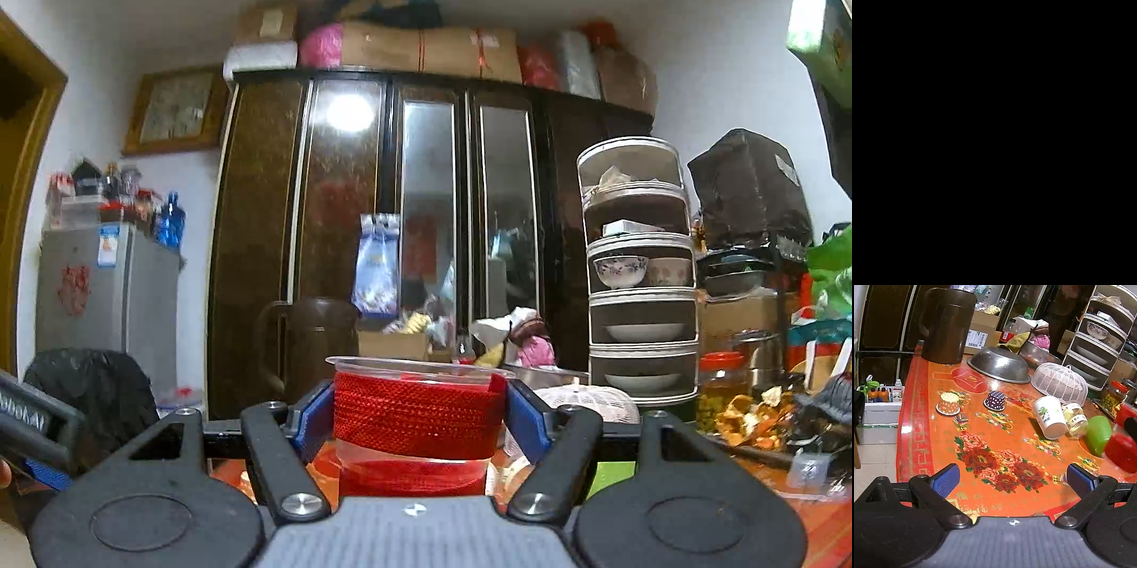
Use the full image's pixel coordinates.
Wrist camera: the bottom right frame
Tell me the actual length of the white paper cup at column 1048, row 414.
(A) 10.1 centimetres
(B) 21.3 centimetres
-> A
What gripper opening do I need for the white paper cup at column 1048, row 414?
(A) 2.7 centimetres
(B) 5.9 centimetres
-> B
